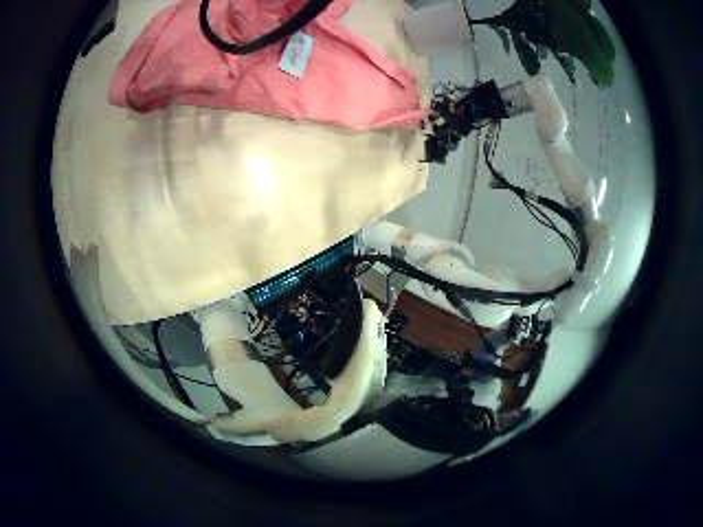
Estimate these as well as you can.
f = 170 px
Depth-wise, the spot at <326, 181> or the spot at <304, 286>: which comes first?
the spot at <326, 181>
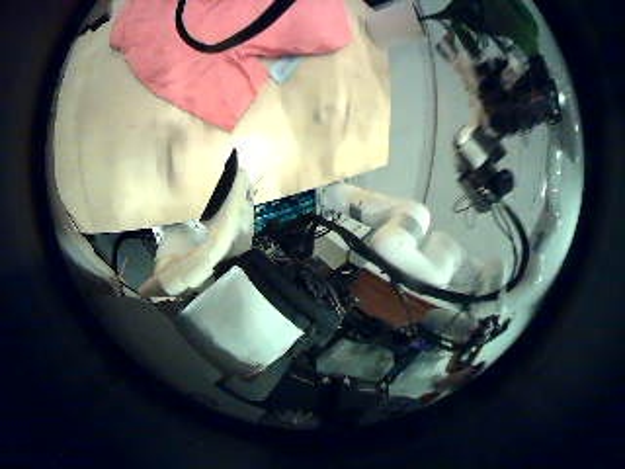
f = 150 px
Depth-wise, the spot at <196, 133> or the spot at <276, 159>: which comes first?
the spot at <196, 133>
